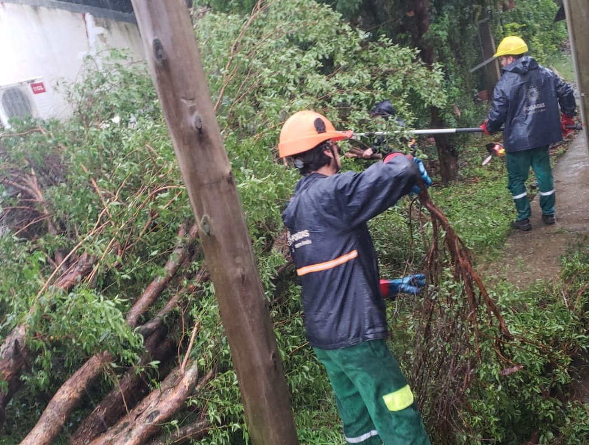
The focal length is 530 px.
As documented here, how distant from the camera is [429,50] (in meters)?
7.08

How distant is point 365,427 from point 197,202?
5.14 feet

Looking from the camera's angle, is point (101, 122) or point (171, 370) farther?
point (101, 122)

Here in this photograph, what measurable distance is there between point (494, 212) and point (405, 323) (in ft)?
10.0

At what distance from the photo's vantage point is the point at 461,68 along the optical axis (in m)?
8.00

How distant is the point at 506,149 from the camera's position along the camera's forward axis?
5426 millimetres

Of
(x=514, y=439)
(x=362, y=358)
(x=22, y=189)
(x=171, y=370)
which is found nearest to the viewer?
(x=362, y=358)

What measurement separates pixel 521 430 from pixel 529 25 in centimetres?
1011

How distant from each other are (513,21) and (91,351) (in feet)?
33.4

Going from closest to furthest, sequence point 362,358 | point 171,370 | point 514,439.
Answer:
point 362,358 < point 514,439 < point 171,370

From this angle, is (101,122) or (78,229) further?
(101,122)

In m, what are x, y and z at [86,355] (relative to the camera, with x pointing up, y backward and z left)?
(-0.93, -3.72, 1.46)

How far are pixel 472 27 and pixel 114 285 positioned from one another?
637 centimetres

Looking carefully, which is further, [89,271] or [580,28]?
[89,271]

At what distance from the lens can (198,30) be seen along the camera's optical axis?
545 cm

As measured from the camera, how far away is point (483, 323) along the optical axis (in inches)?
124

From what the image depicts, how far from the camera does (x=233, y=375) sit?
342cm

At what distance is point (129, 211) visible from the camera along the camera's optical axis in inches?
153

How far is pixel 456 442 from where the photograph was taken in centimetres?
292

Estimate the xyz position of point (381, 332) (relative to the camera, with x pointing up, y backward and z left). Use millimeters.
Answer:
(-531, -2562, -419)

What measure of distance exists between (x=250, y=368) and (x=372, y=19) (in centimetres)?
589

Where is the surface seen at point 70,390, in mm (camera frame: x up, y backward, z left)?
(-1135, -3594, 1512)

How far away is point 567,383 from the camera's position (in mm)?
3256
